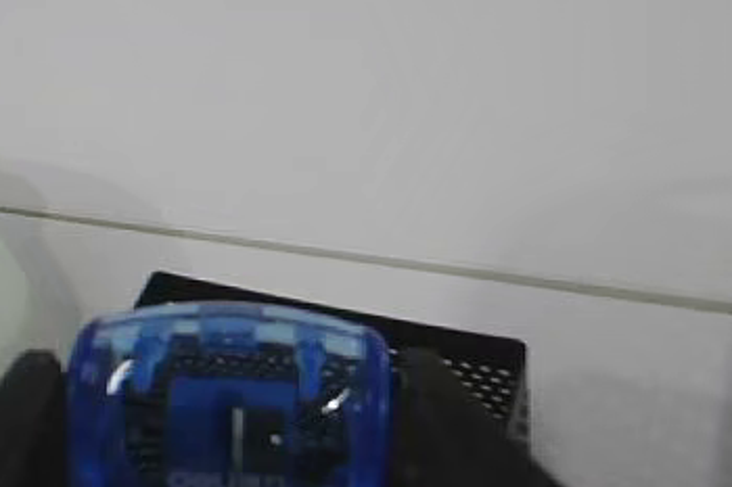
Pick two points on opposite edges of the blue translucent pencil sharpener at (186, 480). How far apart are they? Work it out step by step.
Actual size ~ 3.3 cm
Endpoints: (72, 480), (383, 480)
Apparent size = 383 - 72 = 311 px
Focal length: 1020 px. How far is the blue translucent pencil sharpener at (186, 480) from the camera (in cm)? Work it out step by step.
Distance from the camera = focal length * actual size / apparent size = 1020 * 3.3 / 311 = 10.8 cm
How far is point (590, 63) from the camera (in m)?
0.37
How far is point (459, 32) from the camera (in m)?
0.40
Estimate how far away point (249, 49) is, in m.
0.42
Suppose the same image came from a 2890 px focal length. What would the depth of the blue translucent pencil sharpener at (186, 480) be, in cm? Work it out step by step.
Distance from the camera = focal length * actual size / apparent size = 2890 * 3.3 / 311 = 30.7 cm
